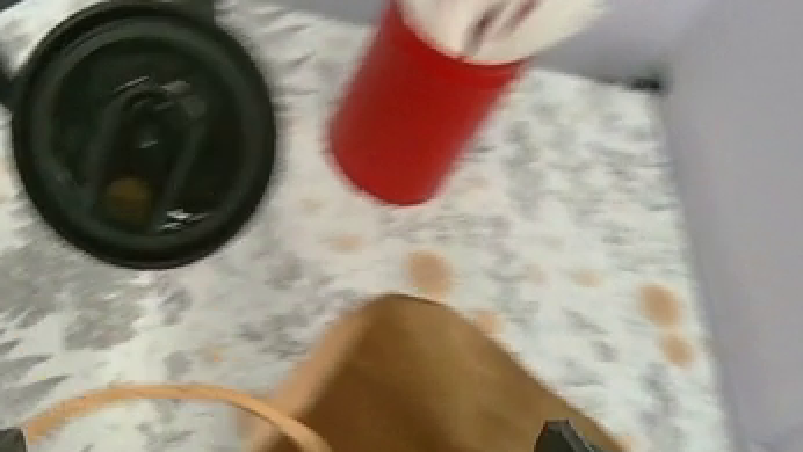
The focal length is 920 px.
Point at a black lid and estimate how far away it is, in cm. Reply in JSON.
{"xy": [145, 126], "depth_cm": 28.9}
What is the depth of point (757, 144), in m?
0.736
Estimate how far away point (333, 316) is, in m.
0.641
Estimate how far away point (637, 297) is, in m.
0.731
